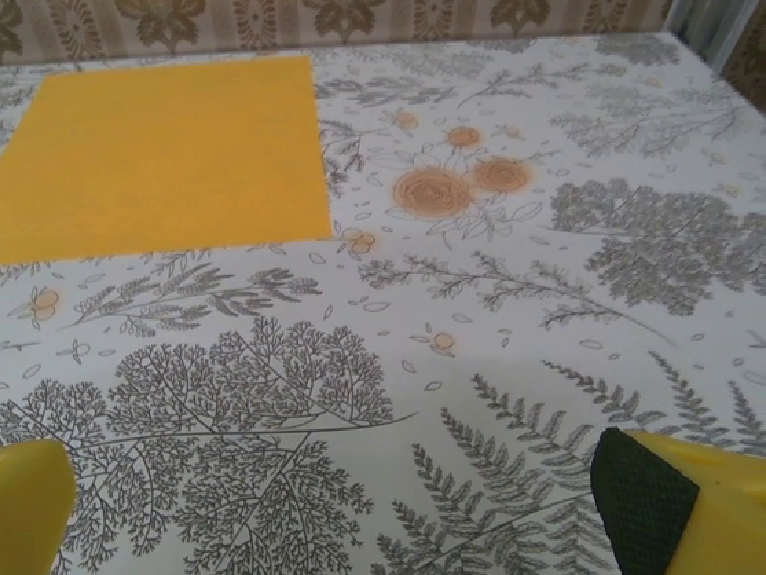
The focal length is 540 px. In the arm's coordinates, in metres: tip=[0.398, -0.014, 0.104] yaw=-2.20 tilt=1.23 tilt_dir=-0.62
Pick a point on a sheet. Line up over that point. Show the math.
Sheet: at (154, 158)
Spot straight below the gripper: below the picture
Error right in the picture ~ -0.103 m
Error up in the picture ~ 0.222 m
Picture right, in the arm's axes = (cos(yaw), sin(yaw)) = (cos(-2.20), sin(-2.20)) = (-0.589, -0.808)
Picture up, in the arm's axes = (-sin(yaw), cos(yaw)) = (0.808, -0.589)
Move = error right * picture right + error up * picture up = -0.103 * (-0.589, -0.808) + 0.222 * (0.808, -0.589) = (0.240, -0.048) m
Goal = tip + move = (0.398, -0.014) + (0.240, -0.048) = (0.638, -0.062) m
Distance to move = sqrt(0.240**2 + (-0.048)**2) = 0.245 m
Lined up before moving (within 0.02 m)? 0.245 >= 0.02, so no
